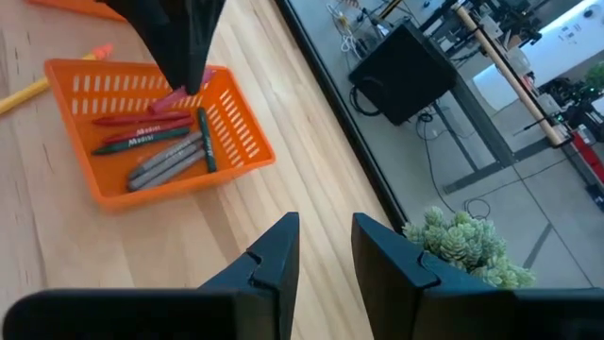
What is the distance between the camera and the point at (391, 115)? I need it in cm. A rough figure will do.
244 cm
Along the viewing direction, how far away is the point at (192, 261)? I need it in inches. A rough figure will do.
10 in
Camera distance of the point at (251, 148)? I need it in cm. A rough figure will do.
31 cm
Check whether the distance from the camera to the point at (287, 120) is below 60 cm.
Yep
